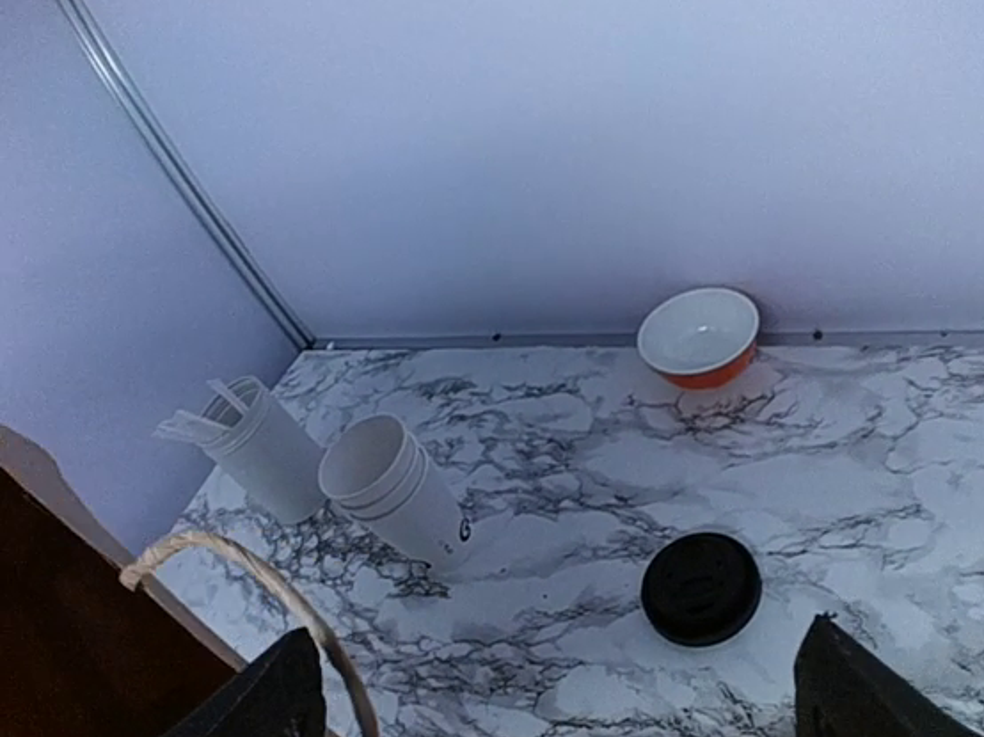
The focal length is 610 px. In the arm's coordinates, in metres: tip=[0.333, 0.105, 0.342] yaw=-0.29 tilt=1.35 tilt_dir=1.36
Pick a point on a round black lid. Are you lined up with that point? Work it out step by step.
Round black lid: at (702, 588)
Going straight down, the gripper lands: below the picture
Offset right in the picture ~ -0.003 m
Offset up in the picture ~ 0.172 m
Picture right, in the arm's axes = (cos(yaw), sin(yaw)) = (cos(-0.29), sin(-0.29)) = (0.958, -0.286)
Picture up, in the arm's axes = (-sin(yaw), cos(yaw)) = (0.286, 0.958)
Move = offset right * picture right + offset up * picture up = -0.003 * (0.958, -0.286) + 0.172 * (0.286, 0.958) = (0.046, 0.166) m
Goal = tip + move = (0.333, 0.105) + (0.046, 0.166) = (0.379, 0.271) m
Distance to move = sqrt(0.046**2 + 0.166**2) = 0.172 m
Lined up (within 0.02 m)? 0.172 >= 0.02, so no
